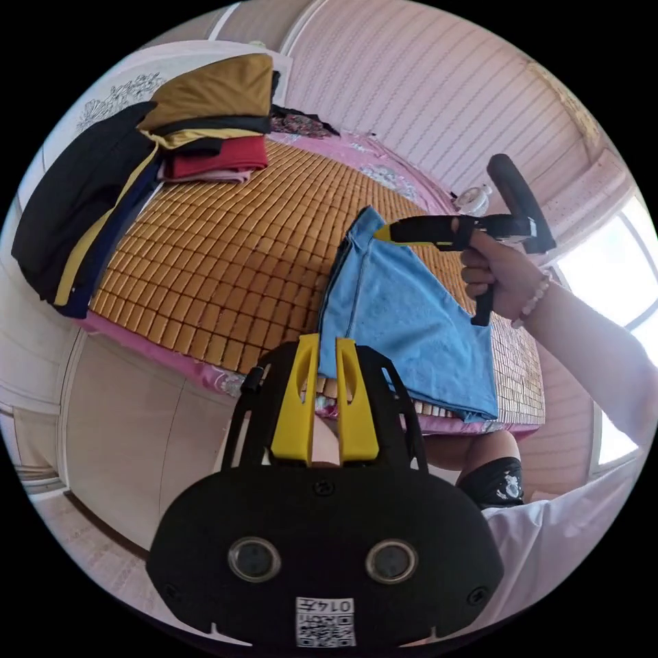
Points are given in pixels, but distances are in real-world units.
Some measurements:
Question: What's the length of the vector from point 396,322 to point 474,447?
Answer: 60.5cm

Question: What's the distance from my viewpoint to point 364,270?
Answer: 38.1cm

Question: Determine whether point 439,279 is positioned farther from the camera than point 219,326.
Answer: yep

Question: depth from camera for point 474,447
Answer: 52.4cm

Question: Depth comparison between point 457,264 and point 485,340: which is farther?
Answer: point 457,264

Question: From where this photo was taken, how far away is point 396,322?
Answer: 38.7cm

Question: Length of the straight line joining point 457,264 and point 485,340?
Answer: 37.8cm

